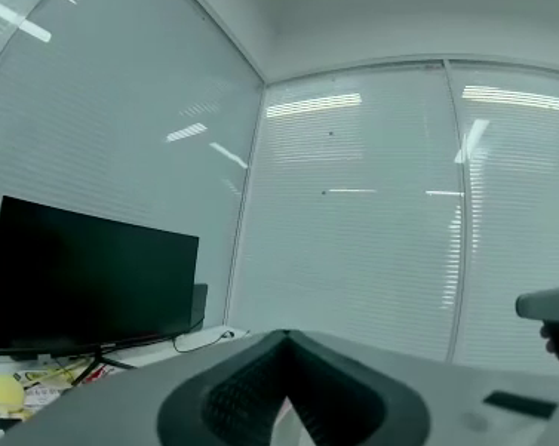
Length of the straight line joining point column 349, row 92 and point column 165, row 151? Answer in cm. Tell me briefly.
Just about 106.3 cm.

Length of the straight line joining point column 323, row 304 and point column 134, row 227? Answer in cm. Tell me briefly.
Just about 87.1 cm.

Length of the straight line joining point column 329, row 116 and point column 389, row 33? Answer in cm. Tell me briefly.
Just about 79.6 cm.

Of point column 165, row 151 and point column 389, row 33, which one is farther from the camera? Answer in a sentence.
Point column 389, row 33 is the farther one.

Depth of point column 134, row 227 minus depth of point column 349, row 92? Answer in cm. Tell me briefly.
Approximately -59.0 cm.

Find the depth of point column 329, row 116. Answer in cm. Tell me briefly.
Roughly 121.1 cm from the viewpoint.

